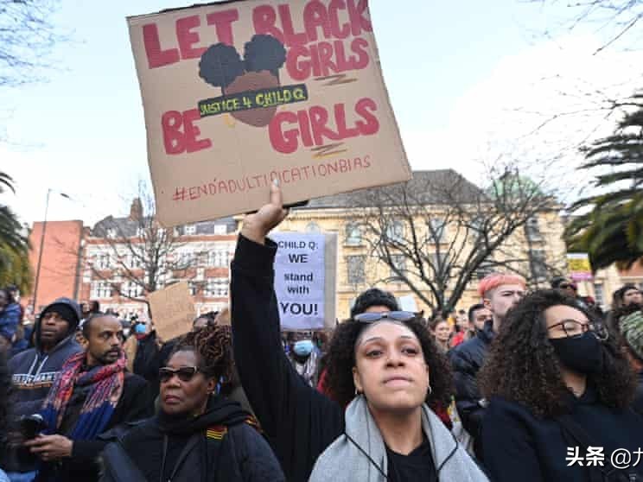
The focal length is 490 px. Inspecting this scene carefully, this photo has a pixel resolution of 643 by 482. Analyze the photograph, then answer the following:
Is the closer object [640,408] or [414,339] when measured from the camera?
[414,339]

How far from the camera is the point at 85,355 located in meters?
3.92

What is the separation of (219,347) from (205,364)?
0.18m

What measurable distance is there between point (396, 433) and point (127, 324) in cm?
1791

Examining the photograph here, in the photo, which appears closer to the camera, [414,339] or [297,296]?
[414,339]

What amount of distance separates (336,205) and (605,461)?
35.3 metres

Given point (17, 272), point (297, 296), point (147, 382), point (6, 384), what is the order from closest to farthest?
point (6, 384)
point (147, 382)
point (297, 296)
point (17, 272)

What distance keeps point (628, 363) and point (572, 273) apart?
8678mm

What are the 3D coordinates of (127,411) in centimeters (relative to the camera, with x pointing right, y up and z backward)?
(-138, -121, -352)

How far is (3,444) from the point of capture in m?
2.30

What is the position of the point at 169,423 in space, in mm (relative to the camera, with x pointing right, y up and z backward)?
(-817, -985, -2671)

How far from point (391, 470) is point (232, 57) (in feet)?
5.97

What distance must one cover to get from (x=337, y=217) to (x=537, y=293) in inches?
1282

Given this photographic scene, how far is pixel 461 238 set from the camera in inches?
1146

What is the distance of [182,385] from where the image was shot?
280 cm

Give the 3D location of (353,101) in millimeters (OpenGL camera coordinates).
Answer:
(142, 611, -2163)

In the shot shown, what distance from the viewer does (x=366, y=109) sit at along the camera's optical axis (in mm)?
2162

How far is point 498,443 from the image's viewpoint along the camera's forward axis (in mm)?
2267

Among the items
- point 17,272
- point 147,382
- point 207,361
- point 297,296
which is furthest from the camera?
point 17,272

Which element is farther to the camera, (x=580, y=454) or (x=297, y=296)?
(x=297, y=296)

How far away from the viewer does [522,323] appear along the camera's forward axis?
2.67 meters

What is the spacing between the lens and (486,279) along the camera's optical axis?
4.41m

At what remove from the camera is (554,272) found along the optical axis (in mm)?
17989
